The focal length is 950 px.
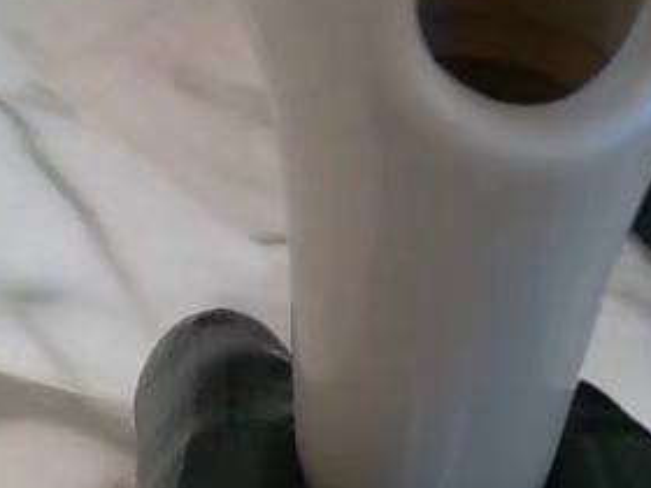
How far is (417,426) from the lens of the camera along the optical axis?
2.54 inches

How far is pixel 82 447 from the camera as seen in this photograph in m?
0.83

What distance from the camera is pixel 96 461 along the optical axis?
829 mm

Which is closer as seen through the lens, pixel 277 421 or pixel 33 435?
pixel 277 421

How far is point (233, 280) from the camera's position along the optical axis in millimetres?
951

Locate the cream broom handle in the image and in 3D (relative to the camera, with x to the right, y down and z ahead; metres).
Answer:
[447, 249], at (0.007, 0.000, 0.058)

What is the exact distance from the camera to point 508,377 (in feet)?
0.21

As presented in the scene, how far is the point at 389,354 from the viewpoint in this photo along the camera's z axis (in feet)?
0.20

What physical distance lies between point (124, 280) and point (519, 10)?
88.9 cm

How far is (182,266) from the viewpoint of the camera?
949 millimetres

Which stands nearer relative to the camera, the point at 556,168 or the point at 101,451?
the point at 556,168

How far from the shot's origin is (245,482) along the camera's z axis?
2.79 inches

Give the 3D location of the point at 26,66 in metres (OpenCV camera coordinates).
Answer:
(-0.324, -0.191, 1.050)

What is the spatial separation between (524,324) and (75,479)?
2.679 feet

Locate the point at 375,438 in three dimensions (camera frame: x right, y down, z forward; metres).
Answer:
(0.004, 0.014, 0.066)

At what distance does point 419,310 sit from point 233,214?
942mm

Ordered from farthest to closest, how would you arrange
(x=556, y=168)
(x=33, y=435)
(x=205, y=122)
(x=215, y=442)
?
(x=205, y=122) → (x=33, y=435) → (x=215, y=442) → (x=556, y=168)

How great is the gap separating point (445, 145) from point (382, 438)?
0.87 inches
